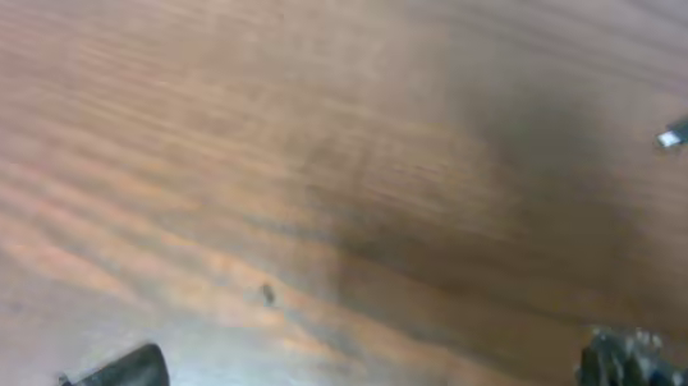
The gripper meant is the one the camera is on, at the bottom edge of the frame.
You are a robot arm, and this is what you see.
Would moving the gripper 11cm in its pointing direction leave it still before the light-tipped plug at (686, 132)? Yes
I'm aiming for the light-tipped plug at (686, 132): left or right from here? Right
